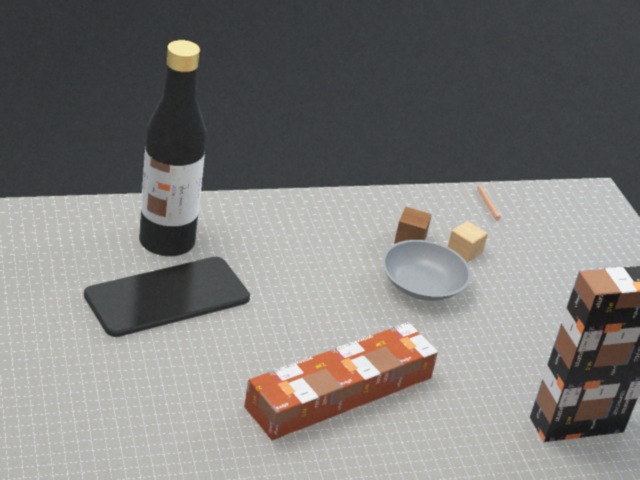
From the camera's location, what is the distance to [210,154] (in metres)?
2.846

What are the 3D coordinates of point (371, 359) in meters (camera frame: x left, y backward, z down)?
(-0.048, -1.189, 0.112)

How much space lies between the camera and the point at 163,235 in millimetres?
1311

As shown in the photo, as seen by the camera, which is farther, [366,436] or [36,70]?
[36,70]

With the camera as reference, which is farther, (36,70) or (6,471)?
(36,70)

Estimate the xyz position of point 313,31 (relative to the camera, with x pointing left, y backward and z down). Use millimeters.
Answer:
(17, -3383, -557)

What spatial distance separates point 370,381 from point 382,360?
0.027 m

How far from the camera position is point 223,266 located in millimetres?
1314

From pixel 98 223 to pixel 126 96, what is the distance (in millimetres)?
1681

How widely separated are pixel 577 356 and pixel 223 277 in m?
0.378

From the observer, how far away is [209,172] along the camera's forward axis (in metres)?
2.789

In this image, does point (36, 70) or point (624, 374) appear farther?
point (36, 70)

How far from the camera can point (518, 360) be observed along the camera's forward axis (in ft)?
4.180

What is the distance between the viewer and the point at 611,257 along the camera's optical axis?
4.722ft

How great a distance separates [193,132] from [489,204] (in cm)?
40.2

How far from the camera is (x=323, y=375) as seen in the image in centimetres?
116.3

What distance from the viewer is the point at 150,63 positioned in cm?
312.8
